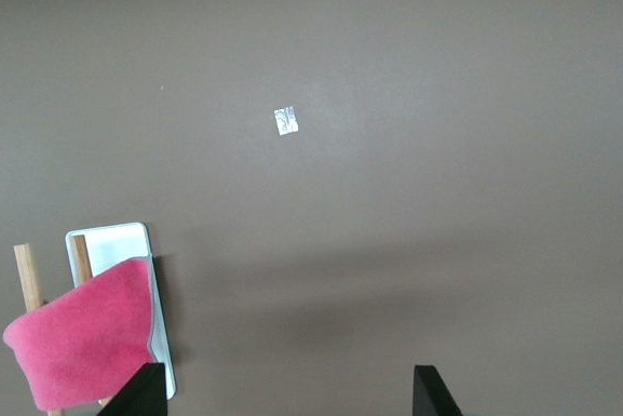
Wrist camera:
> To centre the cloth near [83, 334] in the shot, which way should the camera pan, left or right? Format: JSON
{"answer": "left"}
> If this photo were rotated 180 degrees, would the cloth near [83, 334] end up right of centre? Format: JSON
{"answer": "yes"}
